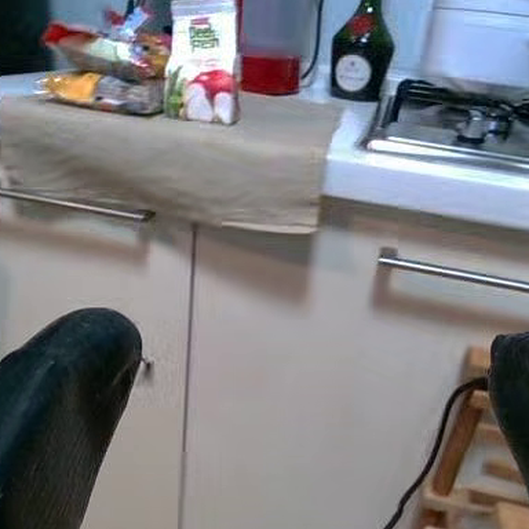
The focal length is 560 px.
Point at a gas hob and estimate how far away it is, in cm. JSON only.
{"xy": [500, 131], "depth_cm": 60.1}
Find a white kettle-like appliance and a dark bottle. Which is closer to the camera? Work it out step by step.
White kettle-like appliance: pixel (514, 24), depth ≈ 72.2 cm
Dark bottle: pixel (358, 51), depth ≈ 87.9 cm
Depths: 72.2 < 87.9
Closer to the camera: white kettle-like appliance
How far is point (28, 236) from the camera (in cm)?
62.2
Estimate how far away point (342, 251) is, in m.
0.536
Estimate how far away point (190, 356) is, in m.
0.640
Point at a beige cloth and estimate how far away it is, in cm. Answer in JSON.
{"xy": [171, 153], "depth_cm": 52.5}
